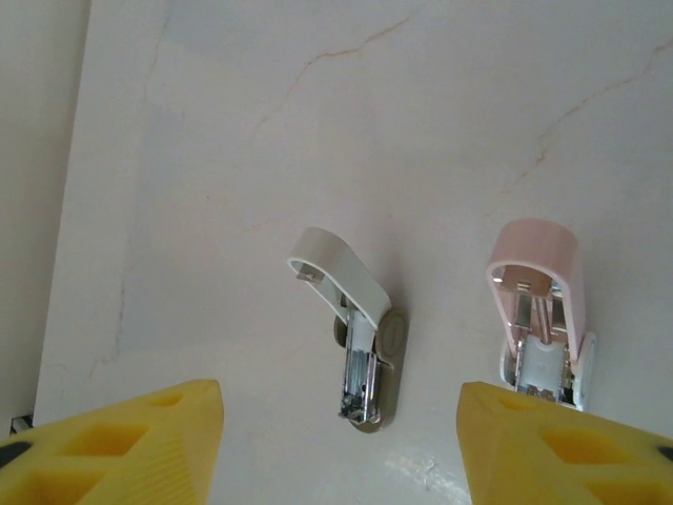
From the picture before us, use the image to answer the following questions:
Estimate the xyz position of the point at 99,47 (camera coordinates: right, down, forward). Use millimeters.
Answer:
(-278, -242, 483)

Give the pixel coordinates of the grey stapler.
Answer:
(358, 337)

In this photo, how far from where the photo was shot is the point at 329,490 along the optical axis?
226 millimetres

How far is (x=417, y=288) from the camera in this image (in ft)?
0.664

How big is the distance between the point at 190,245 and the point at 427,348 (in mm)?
213

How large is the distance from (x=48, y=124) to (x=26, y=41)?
0.102 metres

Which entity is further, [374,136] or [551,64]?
[374,136]

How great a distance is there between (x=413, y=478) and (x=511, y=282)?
0.414 feet

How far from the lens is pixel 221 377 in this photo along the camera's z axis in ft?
0.961

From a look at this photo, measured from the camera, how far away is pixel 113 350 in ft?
1.313

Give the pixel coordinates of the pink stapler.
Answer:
[536, 305]

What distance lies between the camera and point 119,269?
40.6 centimetres

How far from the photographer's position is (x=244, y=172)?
29.4 centimetres

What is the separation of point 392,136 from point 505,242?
0.390ft

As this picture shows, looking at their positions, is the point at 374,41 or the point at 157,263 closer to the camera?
the point at 374,41

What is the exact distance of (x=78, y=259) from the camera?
0.473 meters

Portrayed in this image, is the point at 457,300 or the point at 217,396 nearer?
the point at 217,396

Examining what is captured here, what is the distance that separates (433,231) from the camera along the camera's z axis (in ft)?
0.654

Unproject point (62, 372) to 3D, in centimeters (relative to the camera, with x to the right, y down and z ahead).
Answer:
(-31.8, 14.1, 47.8)
